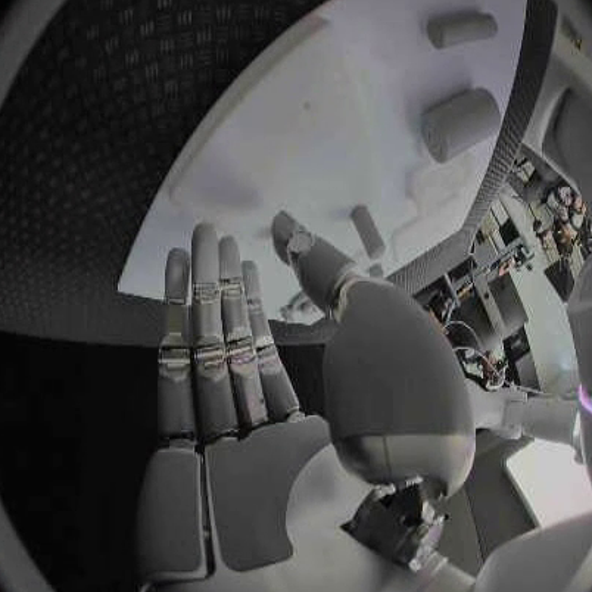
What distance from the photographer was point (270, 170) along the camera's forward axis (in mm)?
108

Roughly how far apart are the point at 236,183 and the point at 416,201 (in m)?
0.19

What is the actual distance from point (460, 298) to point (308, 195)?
54.68 inches

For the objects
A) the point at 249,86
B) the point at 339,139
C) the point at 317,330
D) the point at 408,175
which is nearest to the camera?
the point at 249,86

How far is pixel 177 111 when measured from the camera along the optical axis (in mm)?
75

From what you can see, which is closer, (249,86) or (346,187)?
(249,86)

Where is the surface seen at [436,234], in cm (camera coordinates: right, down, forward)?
(24.9, -8.9, 29.1)

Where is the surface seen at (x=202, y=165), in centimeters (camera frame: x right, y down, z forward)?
(-4.9, -5.4, 8.8)

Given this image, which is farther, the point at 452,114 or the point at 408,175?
the point at 408,175

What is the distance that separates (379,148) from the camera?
0.12 m

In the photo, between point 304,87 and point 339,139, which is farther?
point 339,139

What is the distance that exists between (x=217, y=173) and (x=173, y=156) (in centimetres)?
3.2

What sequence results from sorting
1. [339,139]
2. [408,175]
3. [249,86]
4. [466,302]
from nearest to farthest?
[249,86] → [339,139] → [408,175] → [466,302]

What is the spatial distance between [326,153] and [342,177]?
2.6 cm

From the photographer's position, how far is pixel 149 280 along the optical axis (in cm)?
15.9

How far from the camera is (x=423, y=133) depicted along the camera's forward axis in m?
0.11

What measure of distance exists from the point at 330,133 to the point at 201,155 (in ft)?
0.24

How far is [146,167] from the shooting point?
89mm

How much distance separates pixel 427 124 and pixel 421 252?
0.939 ft

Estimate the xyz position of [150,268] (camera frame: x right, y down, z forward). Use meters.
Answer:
(-0.129, -0.020, 0.149)

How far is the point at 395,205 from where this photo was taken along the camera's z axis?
18.8 cm

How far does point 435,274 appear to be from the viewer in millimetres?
578

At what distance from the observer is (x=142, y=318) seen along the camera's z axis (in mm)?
205
